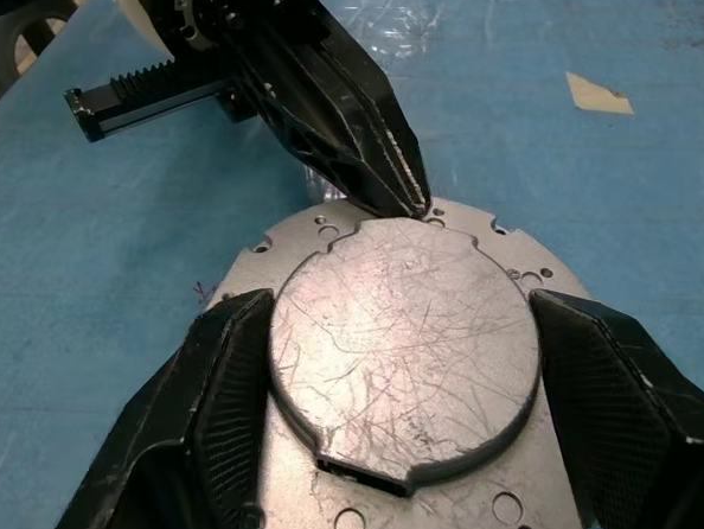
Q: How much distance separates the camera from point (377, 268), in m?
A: about 0.100 m
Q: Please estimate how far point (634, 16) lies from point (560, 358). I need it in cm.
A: about 25.6 cm
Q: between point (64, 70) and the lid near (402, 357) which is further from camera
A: point (64, 70)
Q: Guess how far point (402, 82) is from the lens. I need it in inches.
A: about 8.7 in
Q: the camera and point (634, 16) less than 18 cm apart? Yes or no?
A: no
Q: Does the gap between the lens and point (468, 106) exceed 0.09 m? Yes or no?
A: yes
